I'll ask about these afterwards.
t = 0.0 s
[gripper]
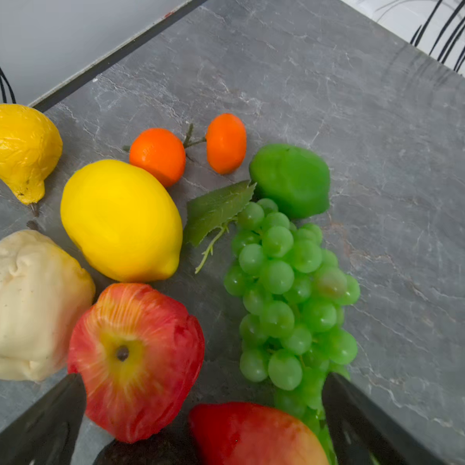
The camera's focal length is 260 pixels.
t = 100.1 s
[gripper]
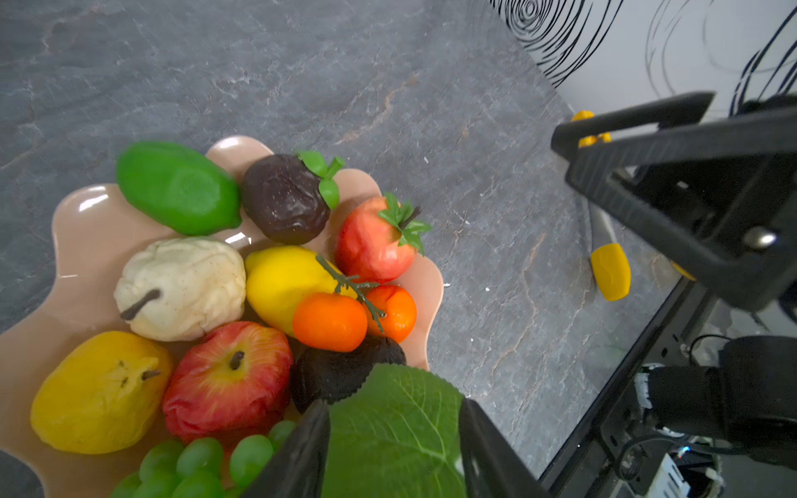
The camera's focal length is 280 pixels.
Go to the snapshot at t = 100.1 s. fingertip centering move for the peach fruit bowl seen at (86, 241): 7 inches to the left, 1 inch up
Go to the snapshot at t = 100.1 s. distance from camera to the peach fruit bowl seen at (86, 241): 7 inches
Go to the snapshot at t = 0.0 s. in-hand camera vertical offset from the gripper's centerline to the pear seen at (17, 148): 2 inches up
